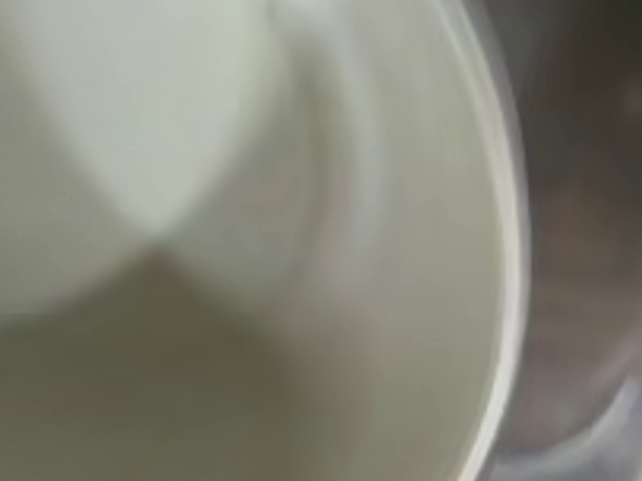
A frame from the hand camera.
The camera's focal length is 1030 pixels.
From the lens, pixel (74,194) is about 22 cm away.
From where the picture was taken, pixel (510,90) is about 21 cm away.
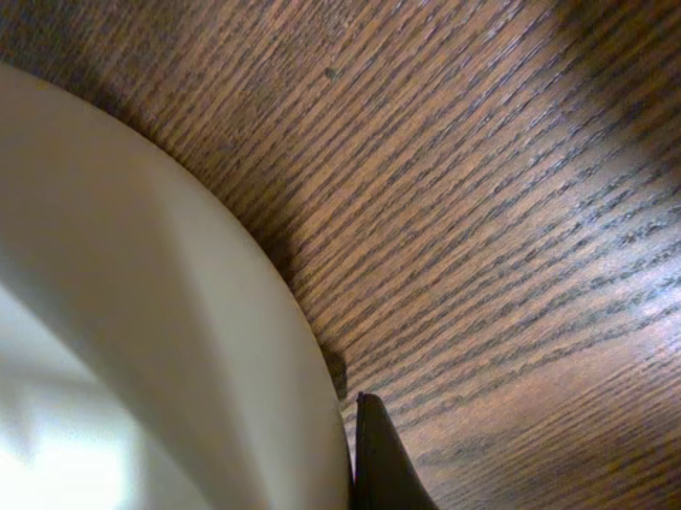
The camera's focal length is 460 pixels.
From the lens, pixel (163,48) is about 9 cm away.
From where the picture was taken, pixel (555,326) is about 10 cm away.
